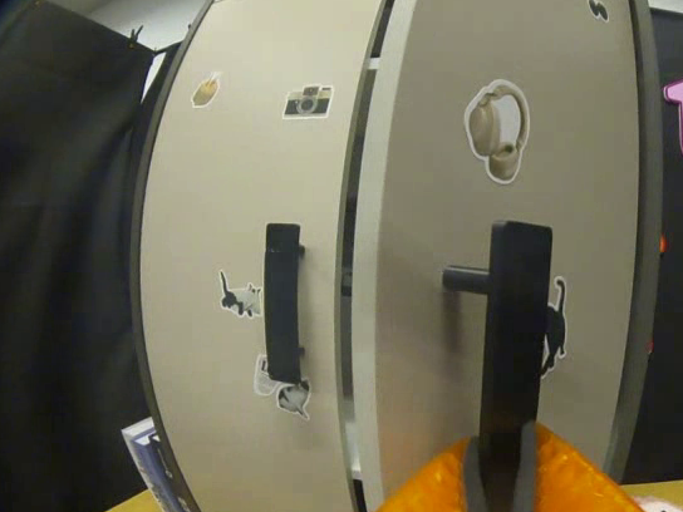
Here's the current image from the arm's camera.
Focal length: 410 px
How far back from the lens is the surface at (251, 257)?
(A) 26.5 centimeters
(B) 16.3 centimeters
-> A
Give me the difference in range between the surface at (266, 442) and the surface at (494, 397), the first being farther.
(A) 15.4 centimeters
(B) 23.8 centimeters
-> A
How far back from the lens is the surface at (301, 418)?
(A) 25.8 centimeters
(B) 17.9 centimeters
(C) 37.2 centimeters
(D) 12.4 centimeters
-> A
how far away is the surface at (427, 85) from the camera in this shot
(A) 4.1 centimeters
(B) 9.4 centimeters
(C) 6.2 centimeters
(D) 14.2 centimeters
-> D
